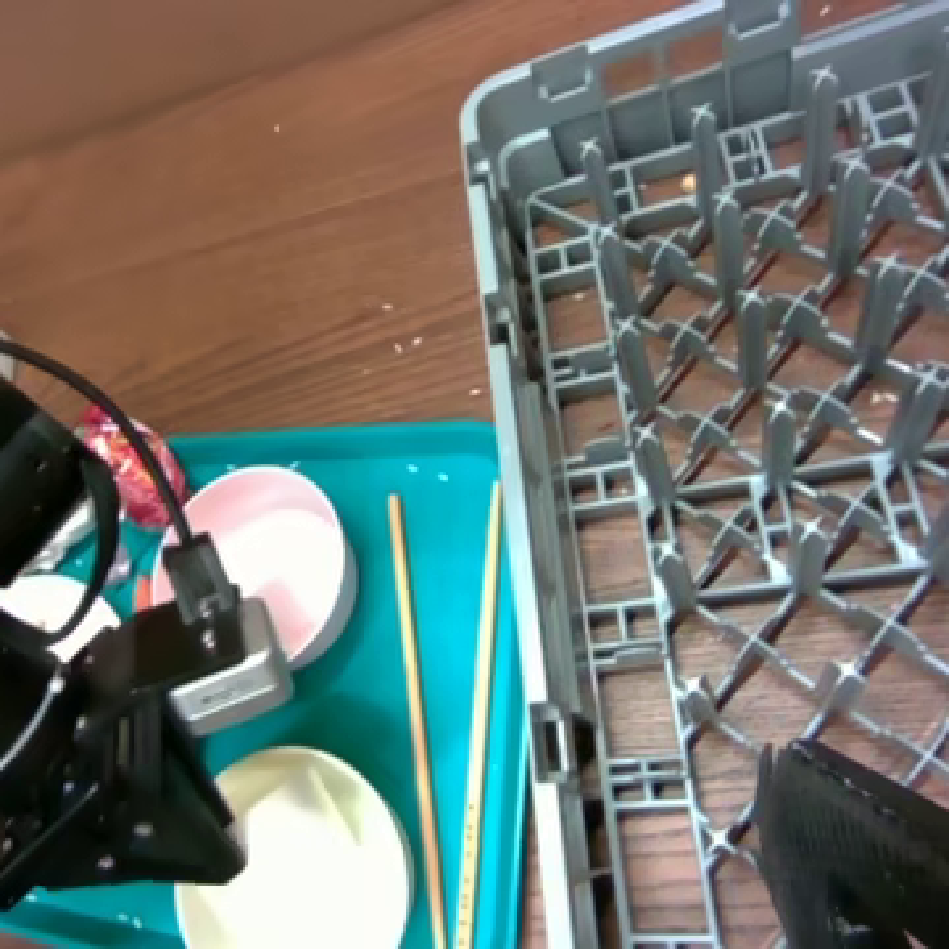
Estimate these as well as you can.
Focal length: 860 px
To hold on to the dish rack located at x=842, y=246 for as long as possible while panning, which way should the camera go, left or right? right
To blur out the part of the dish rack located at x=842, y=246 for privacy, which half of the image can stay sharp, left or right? left
